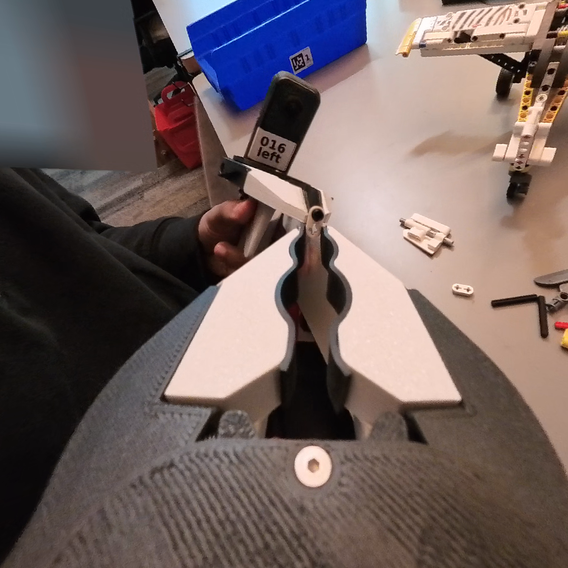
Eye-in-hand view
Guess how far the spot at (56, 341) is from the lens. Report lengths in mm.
Roughly 224 millimetres from the viewpoint.
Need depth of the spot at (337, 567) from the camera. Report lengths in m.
I'd say 0.043 metres.
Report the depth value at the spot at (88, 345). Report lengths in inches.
About 9.3 inches.
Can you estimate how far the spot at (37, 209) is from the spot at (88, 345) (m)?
They're about 0.106 metres apart.
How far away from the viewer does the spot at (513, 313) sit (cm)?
Estimated at 21.2 centimetres.
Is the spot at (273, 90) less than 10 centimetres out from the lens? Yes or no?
no
